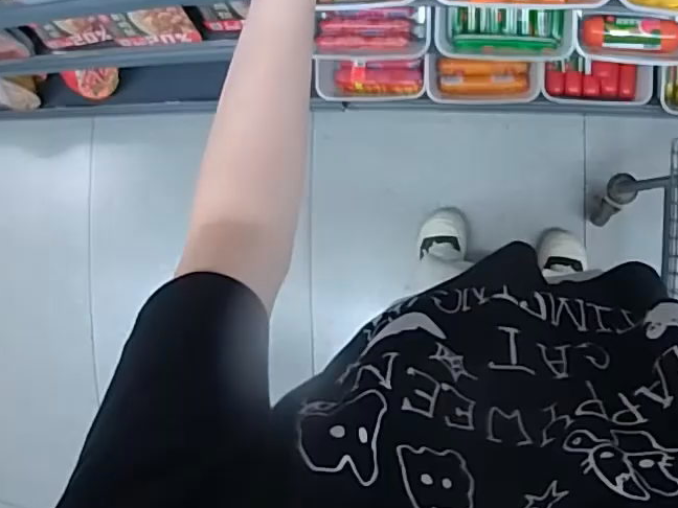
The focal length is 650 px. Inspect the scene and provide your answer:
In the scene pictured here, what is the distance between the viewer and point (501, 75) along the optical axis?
1.185 metres

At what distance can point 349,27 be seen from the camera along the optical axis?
0.967 m

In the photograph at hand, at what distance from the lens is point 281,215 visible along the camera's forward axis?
374 mm

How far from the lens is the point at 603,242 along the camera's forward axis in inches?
48.92

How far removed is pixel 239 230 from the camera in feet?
1.139

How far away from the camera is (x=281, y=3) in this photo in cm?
38.0

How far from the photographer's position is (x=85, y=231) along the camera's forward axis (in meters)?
1.545
